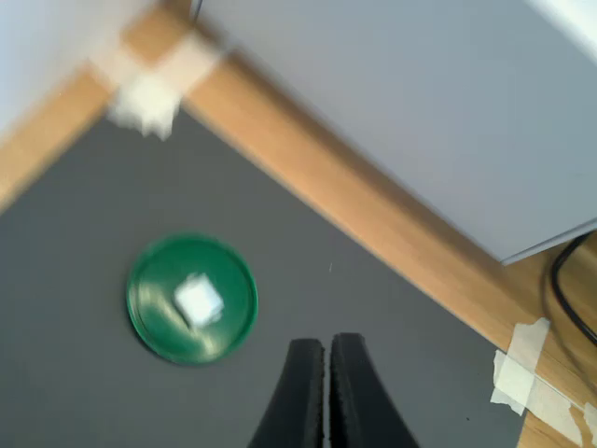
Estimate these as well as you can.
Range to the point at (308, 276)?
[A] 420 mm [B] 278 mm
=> A
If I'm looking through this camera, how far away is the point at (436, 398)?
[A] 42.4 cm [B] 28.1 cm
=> A
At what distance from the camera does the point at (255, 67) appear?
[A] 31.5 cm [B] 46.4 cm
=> B
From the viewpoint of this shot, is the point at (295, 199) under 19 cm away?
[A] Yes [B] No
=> B
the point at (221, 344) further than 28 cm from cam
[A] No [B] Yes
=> B
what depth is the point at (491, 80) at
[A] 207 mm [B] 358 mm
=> B
